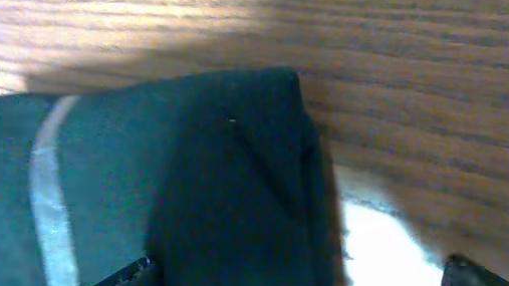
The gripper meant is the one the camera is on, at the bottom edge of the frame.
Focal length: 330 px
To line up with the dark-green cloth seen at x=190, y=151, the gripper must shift left.
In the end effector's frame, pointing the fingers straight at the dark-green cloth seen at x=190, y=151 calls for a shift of 2.8 cm to the left and 3.4 cm up.
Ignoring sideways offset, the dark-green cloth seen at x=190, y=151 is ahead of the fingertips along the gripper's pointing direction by 1.1 cm.
